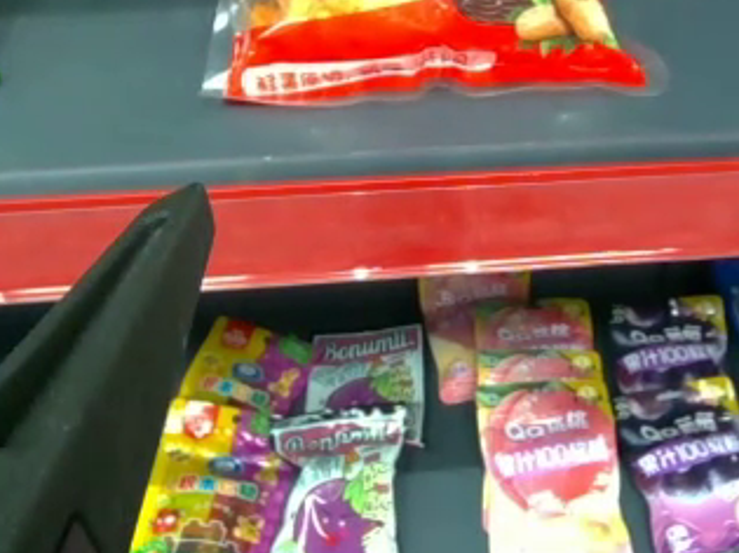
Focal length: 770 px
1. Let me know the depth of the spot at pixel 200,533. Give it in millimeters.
627 mm.
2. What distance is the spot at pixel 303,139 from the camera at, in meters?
0.309 m.
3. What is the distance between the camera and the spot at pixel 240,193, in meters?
0.295 m.
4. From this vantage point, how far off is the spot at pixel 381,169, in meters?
0.297 m.
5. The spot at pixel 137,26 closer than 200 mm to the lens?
No.
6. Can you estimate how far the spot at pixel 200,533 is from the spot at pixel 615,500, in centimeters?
32.9 cm.
